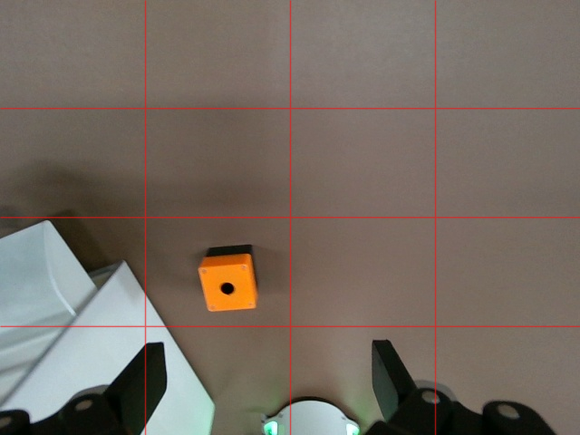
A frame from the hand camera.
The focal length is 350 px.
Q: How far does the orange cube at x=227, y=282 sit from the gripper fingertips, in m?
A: 0.379 metres
